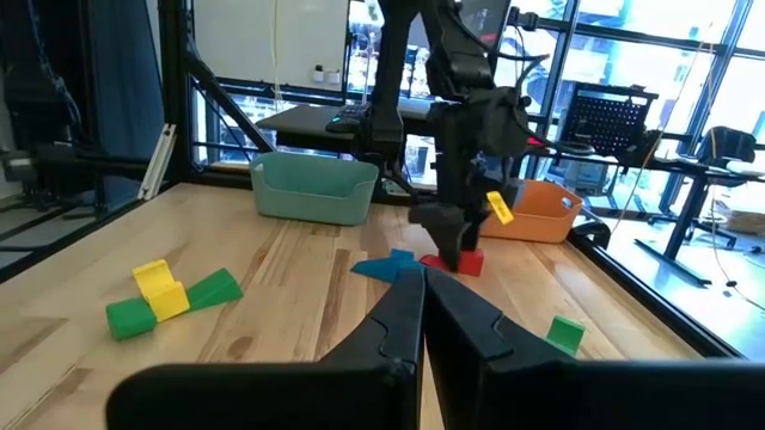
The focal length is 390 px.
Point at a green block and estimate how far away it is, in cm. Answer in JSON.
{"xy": [132, 318], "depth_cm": 32.5}
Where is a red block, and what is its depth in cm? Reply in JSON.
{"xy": [471, 257], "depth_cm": 52.4}
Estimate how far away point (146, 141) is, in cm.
252.8
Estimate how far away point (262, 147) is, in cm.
71.2
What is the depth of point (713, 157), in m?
2.79
